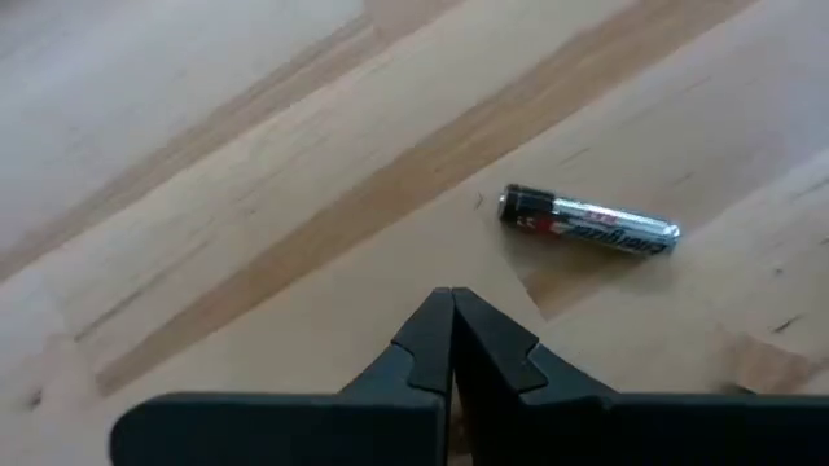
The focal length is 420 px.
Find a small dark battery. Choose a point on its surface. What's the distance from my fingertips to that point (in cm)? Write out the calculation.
Where the fingertips would meet: at (456, 310), depth ≈ 11.0 cm
Small dark battery: at (545, 212), depth ≈ 10.3 cm
Ahead = object depth − fingertip depth = 10.3 − 11.0 = -0.7 cm
Right of the fingertips ≈ 2.1 cm
Down from the fingertips ≈ -2.5 cm
Total distance = √(ahead² + right² + down²) = √((-0.7)² + 2.1² + (-2.5)²) = 3.3 cm
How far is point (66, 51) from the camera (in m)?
0.119
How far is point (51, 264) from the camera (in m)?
0.114
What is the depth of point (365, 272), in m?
0.111
